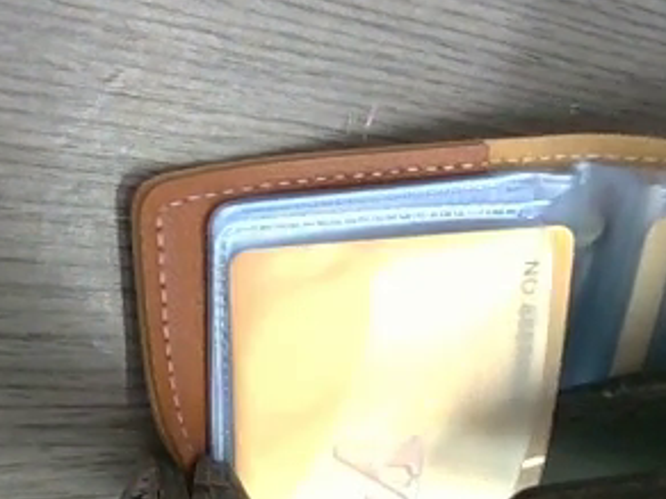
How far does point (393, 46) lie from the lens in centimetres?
14.2

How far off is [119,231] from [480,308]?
0.190 feet

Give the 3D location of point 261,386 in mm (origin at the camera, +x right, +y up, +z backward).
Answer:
(-11, -21, -138)

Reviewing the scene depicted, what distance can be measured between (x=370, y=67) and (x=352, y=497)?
2.75 inches

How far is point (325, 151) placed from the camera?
0.459ft

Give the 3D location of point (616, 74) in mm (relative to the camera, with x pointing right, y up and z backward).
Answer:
(49, 30, -170)

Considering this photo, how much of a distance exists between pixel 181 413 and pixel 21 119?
5.0 cm

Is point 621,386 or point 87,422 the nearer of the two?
point 87,422

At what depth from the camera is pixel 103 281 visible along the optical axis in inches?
5.07

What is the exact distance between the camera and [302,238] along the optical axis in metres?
0.133

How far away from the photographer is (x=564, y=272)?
0.487 ft

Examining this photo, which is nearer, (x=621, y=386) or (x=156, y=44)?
(x=156, y=44)

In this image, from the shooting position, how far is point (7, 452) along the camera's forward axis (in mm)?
129

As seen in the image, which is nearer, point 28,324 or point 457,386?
point 28,324

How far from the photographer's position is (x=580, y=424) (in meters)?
0.156

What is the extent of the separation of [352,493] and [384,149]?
0.057 meters

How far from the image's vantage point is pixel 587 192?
14.8 cm

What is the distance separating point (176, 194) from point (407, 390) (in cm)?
5.0

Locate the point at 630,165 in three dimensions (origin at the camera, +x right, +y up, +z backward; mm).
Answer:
(47, 13, -154)

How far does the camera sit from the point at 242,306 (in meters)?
0.133

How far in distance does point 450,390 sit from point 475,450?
1.4 cm
